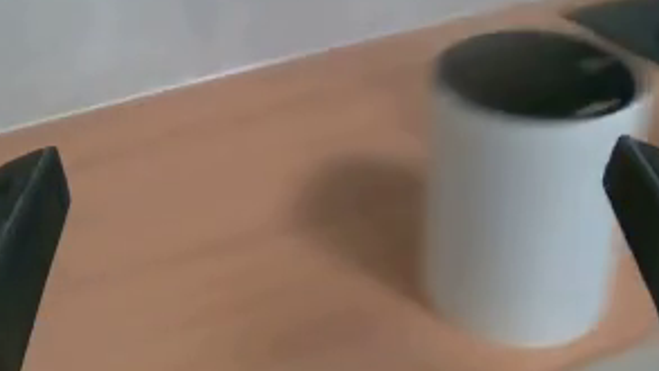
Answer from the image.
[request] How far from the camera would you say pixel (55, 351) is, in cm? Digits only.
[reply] 59.2
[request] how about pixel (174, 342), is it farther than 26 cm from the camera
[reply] Yes
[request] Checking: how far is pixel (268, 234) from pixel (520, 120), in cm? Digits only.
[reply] 30.4
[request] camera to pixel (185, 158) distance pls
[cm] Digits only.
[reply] 82.0
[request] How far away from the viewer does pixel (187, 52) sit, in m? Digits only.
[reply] 0.944
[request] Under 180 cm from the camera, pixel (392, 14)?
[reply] Yes
